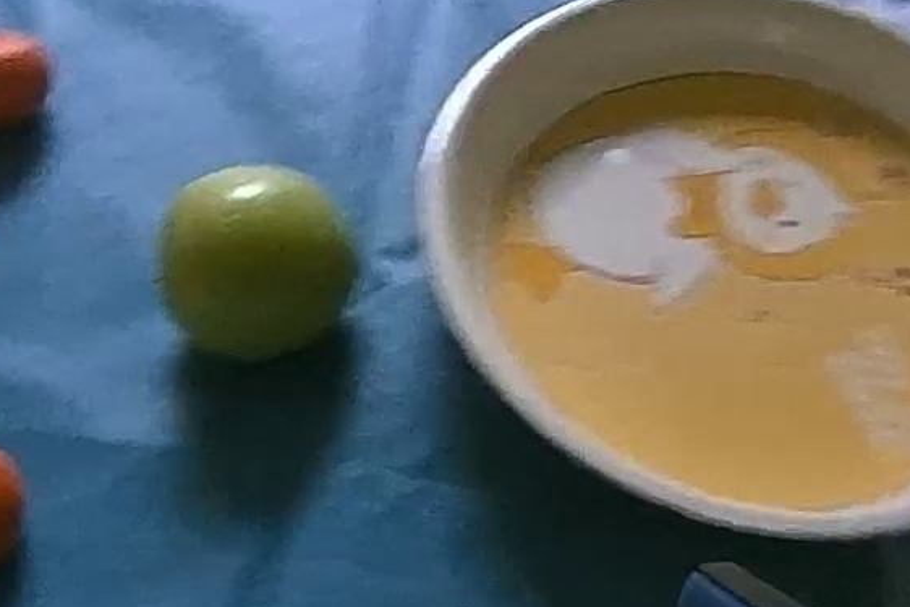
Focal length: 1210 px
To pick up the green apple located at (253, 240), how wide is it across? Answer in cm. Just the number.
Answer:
5
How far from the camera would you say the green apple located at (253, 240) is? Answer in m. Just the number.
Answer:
0.31
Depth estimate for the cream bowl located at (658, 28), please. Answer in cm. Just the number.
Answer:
38
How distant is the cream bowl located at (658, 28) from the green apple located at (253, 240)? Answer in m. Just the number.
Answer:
0.16
